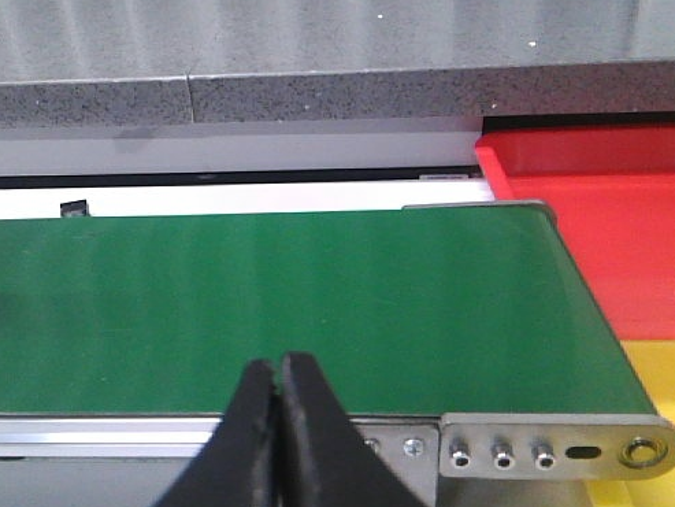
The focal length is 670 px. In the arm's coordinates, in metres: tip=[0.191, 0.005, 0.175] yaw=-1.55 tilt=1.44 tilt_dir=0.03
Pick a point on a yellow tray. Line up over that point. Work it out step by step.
Yellow tray: at (671, 489)
Going straight down, the gripper lands: below the picture
Offset right in the picture ~ 0.144 m
Offset up in the picture ~ 0.109 m
Picture right, in the arm's axes = (cos(yaw), sin(yaw)) = (cos(-1.55), sin(-1.55)) = (0.021, -1.000)
Picture up, in the arm's axes = (-sin(yaw), cos(yaw)) = (1.000, 0.021)
Move = offset right * picture right + offset up * picture up = 0.144 * (0.021, -1.000) + 0.109 * (1.000, 0.021) = (0.112, -0.142) m
New position = tip + move = (0.191, 0.005) + (0.112, -0.142) = (0.303, -0.137) m
Distance to move = sqrt(0.112**2 + (-0.142)**2) = 0.181 m
Lined up to begin with (within 0.02 m)? 0.181 >= 0.02, so no
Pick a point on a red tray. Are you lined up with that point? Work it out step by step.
Red tray: at (608, 207)
Going straight down, the gripper lands: below the picture
Offset right in the picture ~ 0.218 m
Offset up in the picture ~ 0.345 m
Picture right, in the arm's axes = (cos(yaw), sin(yaw)) = (cos(-1.55), sin(-1.55)) = (0.021, -1.000)
Picture up, in the arm's axes = (-sin(yaw), cos(yaw)) = (1.000, 0.021)
Move = offset right * picture right + offset up * picture up = 0.218 * (0.021, -1.000) + 0.345 * (1.000, 0.021) = (0.350, -0.211) m
New position = tip + move = (0.191, 0.005) + (0.350, -0.211) = (0.541, -0.206) m
Distance to move = sqrt(0.350**2 + (-0.211)**2) = 0.409 m
Lined up (within 0.02 m)? 0.409 >= 0.02, so no
